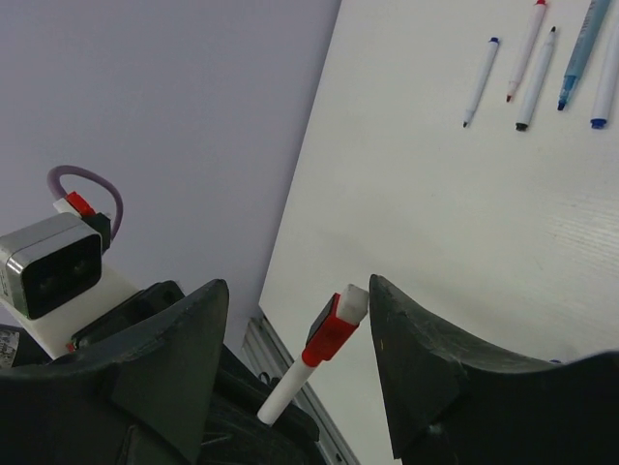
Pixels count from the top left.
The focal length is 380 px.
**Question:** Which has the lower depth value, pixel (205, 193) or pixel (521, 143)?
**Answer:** Pixel (521, 143).

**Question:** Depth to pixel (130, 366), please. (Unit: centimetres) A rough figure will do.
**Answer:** 7 cm.

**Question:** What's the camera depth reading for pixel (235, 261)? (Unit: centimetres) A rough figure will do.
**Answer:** 80 cm.

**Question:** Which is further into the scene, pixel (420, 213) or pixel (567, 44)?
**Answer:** Pixel (420, 213).

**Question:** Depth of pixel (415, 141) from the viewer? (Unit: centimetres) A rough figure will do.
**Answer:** 45 cm.

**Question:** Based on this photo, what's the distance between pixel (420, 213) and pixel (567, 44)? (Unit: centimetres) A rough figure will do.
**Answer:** 19 cm.

